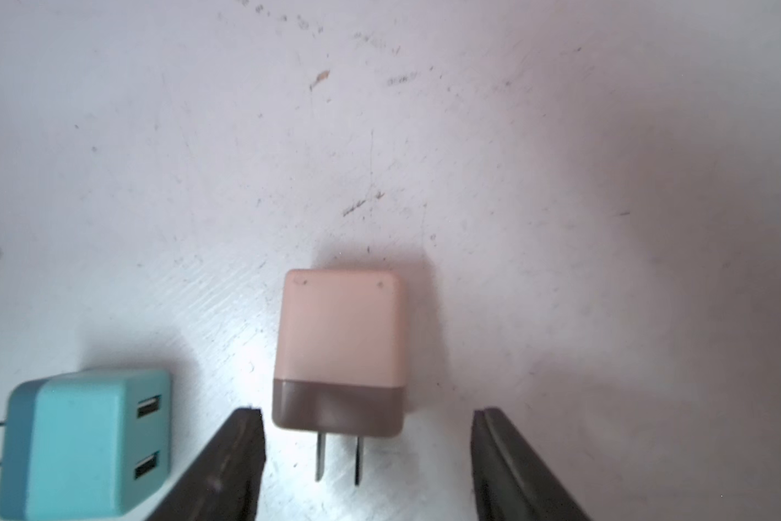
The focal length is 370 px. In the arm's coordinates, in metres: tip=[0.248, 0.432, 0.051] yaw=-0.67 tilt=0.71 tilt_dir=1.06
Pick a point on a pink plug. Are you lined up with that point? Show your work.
Pink plug: at (341, 336)
Spot straight below the gripper: (384, 418)
Gap right in the image ≈ -0.013 m
Gap up in the image ≈ 0.021 m
Image right, in the arm's axes = (cos(yaw), sin(yaw)) = (cos(-0.67), sin(-0.67)) = (0.784, -0.621)
Image up, in the arm's axes = (-sin(yaw), cos(yaw)) = (0.621, 0.784)
Move = gap right × image right + gap up × image up = -0.013 × (0.784, -0.621) + 0.021 × (0.621, 0.784) = (0.003, 0.025) m
New position = tip + move = (0.248, 0.432) + (0.003, 0.025) = (0.251, 0.457) m
Length of the move = √(0.003² + 0.025²) = 0.025 m
Lined up (within 0.02 m)? 0.025 ≥ 0.02, so no
